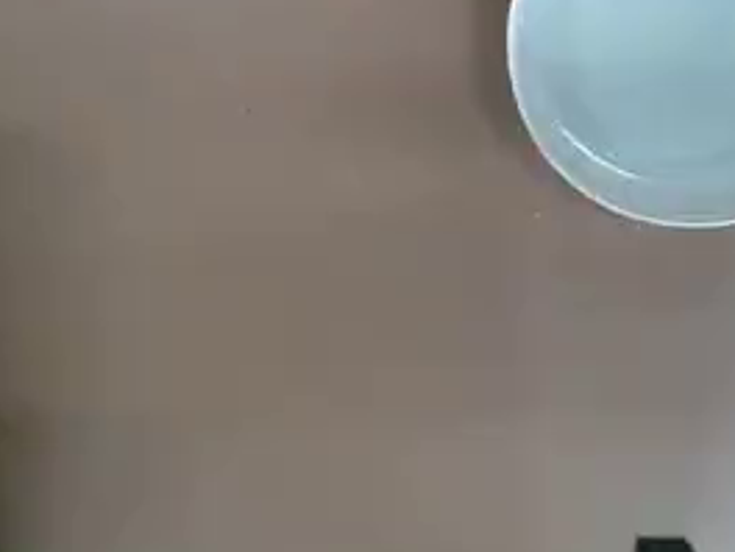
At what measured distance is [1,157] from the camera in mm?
509

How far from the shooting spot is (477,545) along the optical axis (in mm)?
613

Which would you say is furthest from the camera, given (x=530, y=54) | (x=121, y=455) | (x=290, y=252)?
(x=121, y=455)

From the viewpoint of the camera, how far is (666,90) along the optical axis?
1.610 ft

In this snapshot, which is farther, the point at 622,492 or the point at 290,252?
the point at 622,492

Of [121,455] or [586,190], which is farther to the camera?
[121,455]

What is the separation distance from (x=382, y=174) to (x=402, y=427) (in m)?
0.14

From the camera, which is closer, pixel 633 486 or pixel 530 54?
pixel 530 54

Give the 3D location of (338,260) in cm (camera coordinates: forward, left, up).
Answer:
(53.4, 1.4, 0.8)

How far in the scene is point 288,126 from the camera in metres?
0.50

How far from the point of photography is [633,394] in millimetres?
569

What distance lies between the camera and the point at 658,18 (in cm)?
47.5

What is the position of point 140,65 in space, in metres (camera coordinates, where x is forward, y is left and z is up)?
(0.489, 0.103, 0.096)

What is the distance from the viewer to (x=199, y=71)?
1.609 feet

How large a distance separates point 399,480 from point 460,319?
10.3 centimetres

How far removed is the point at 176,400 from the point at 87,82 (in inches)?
6.83

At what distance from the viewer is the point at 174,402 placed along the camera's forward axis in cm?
57.0

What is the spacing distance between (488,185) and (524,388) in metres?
0.12

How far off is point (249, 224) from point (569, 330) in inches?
6.71

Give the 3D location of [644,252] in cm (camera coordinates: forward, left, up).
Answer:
(53.3, -13.7, 1.2)

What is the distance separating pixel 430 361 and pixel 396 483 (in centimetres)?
7.8

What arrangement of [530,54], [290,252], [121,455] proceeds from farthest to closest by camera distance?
[121,455] > [290,252] > [530,54]

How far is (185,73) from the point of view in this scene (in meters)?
0.49
